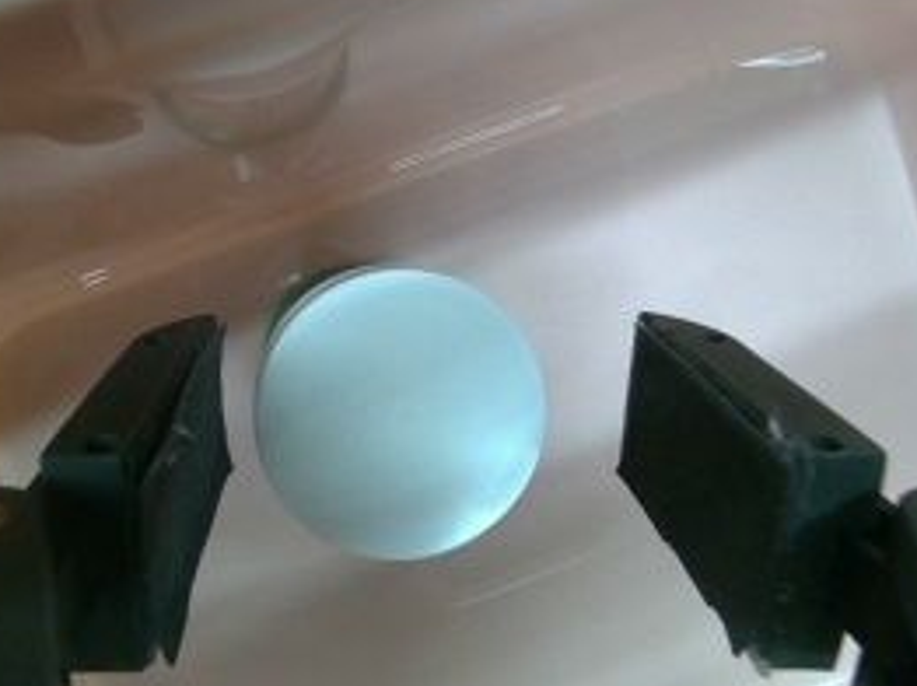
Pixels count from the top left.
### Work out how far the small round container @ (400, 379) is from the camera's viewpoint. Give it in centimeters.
About 10.2 cm.

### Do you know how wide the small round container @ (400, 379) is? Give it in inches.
It's about 1.5 in across.

